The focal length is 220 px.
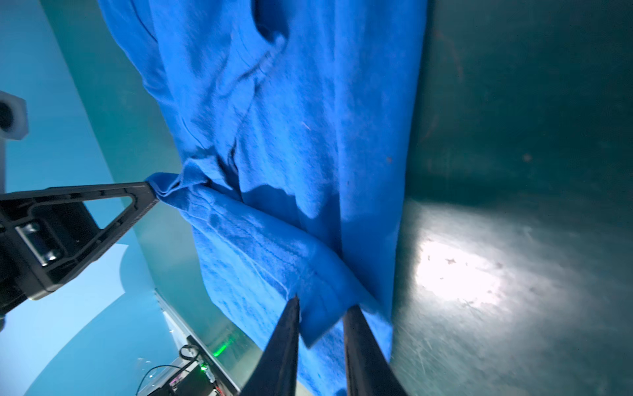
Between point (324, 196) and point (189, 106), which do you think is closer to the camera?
point (324, 196)

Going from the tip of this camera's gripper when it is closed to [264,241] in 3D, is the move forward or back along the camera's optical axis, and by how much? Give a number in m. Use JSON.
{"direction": "forward", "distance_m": 0.046}

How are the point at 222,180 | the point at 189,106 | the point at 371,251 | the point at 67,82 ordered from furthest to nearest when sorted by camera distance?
the point at 67,82 > the point at 222,180 > the point at 189,106 > the point at 371,251

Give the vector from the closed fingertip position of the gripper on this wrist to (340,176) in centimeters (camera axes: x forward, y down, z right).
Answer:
(1.2, -5.5, 1.2)

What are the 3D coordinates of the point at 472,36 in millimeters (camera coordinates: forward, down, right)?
(77, -49, 54)

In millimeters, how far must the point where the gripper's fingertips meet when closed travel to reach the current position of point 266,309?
127

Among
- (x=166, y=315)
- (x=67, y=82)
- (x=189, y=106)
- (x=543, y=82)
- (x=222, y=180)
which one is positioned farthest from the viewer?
(x=166, y=315)

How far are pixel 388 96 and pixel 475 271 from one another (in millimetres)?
83

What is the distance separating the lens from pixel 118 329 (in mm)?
630

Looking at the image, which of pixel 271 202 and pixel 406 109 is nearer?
pixel 406 109

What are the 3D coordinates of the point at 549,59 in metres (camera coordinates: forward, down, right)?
(0.068, -0.037, 0.072)

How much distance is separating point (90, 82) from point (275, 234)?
18.75 inches

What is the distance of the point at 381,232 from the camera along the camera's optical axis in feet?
0.361

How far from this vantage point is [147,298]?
668 mm

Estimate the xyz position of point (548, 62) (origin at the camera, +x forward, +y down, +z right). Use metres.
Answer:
(0.068, -0.036, 0.072)

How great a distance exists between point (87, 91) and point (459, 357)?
24.75 inches

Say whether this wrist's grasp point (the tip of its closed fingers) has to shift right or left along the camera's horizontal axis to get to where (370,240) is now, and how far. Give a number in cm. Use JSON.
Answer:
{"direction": "right", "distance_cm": 2.8}

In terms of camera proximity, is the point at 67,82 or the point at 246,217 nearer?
the point at 246,217

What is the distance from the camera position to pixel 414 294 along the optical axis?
12.4 cm

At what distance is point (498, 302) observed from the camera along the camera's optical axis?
10.0 centimetres

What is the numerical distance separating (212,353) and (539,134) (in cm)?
62.4

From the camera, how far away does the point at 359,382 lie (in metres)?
0.063

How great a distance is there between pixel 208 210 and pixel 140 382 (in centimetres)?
91.6

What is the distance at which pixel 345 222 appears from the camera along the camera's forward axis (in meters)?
0.114

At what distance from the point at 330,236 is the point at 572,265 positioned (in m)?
0.100

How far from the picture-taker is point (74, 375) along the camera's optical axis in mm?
576

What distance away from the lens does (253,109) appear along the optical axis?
0.134m
